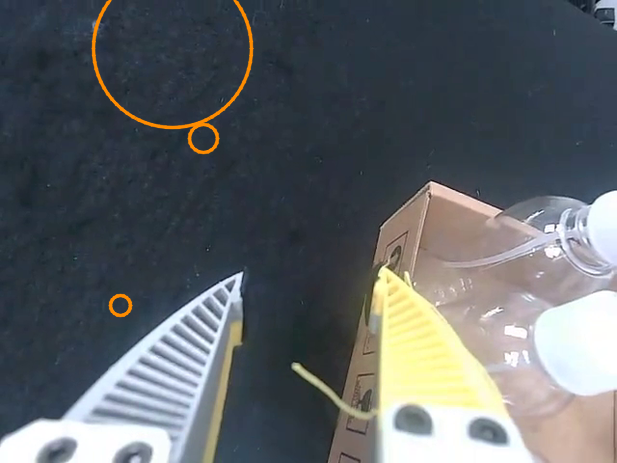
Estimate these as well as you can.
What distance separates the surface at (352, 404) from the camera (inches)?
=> 7.0 inches
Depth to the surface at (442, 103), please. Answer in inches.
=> 10.5 inches
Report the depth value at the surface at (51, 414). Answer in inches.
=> 6.6 inches
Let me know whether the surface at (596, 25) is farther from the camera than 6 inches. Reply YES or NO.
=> YES
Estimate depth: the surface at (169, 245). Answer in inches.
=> 7.9 inches
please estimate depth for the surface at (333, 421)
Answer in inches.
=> 7.5 inches
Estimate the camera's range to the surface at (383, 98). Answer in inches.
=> 10.1 inches
